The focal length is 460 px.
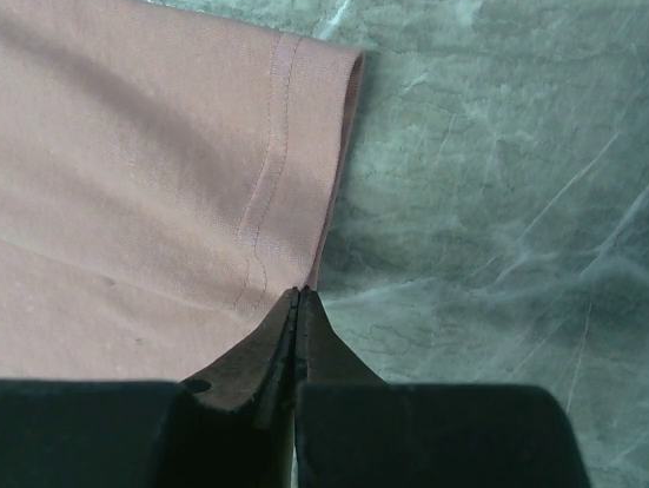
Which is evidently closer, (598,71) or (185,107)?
(598,71)

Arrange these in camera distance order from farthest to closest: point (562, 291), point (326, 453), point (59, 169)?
point (59, 169) → point (562, 291) → point (326, 453)

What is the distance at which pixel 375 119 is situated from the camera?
15.8cm

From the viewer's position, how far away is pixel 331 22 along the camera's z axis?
0.151m

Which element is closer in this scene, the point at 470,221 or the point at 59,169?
the point at 470,221

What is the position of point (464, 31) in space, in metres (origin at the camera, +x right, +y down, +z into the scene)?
(0.044, -0.066, 0.144)

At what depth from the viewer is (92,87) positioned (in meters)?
0.171

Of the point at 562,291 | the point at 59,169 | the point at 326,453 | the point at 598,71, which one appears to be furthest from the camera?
the point at 59,169

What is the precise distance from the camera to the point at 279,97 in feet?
0.518

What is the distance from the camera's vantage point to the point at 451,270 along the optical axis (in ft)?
0.558

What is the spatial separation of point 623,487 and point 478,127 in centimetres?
15.5

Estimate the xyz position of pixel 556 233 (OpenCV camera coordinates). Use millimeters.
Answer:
(79, -3, 158)

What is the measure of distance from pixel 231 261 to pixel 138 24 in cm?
9.2

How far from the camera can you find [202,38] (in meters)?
0.158

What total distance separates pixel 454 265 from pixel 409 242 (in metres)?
0.018

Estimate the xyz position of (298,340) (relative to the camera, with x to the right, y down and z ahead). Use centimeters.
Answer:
(-0.6, 2.1, 10.2)

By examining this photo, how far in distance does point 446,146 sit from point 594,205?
2.04 inches

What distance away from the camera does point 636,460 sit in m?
0.180

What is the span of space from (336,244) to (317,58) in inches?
2.61

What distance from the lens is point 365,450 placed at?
1.22 inches

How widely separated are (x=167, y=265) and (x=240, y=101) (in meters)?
0.074

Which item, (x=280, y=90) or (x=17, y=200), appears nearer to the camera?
(x=280, y=90)

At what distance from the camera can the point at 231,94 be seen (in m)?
0.163
